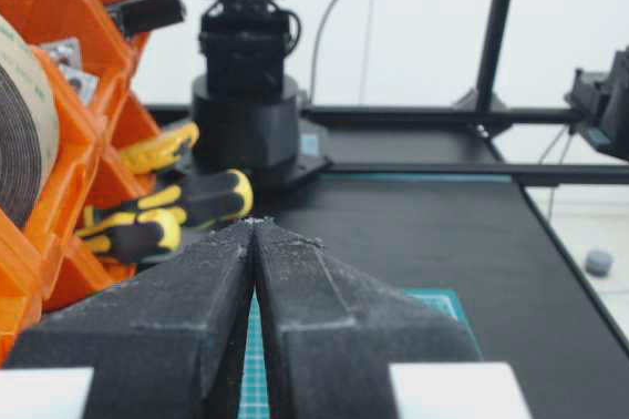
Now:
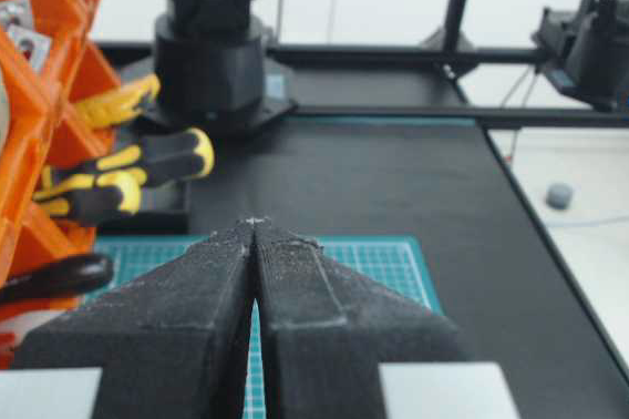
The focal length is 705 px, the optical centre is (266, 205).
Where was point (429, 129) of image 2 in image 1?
[464, 185]
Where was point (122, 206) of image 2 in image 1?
[162, 242]
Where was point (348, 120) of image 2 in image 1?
[383, 176]
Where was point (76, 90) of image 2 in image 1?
[119, 136]
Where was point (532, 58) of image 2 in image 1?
[566, 117]
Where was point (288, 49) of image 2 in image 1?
[322, 110]
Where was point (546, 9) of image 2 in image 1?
[578, 70]
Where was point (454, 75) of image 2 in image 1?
[488, 135]
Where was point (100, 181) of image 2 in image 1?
[141, 218]
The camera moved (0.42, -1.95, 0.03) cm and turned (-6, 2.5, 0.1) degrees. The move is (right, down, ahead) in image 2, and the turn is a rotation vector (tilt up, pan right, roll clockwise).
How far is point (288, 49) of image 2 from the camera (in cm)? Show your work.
Same point in image 1: (322, 110)
Lens distortion: small
With the camera's turn undone = (322, 110) rotated by (6, -2.5, -0.1) degrees = (292, 34)
Disparity in y = 34 − 49 = -15 px
Pixels from centre = 34 − 205 = -171 px
Depth = (focal length × move down − pixels from centre × move ahead) ÷ disparity = (705 × (-1.95) − (-171) × 0.03) ÷ (-15) = (-1374.75 − (-5.13)) ÷ (-15) = -1369.62 ÷ (-15) = 91.3 cm
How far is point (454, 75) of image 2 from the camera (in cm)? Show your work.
Same point in image 1: (488, 135)
Lens distortion: small
With the camera's turn undone = (488, 135) rotated by (6, -2.5, -0.1) degrees = (458, 60)
Disparity in y = 60 − 75 = -15 px
Pixels from centre = 60 − 205 = -145 px
Depth = (focal length × move down − pixels from centre × move ahead) ÷ disparity = (705 × (-1.95) − (-145) × 0.03) ÷ (-15) = (-1374.75 − (-4.35)) ÷ (-15) = -1370.4 ÷ (-15) = 91.4 cm
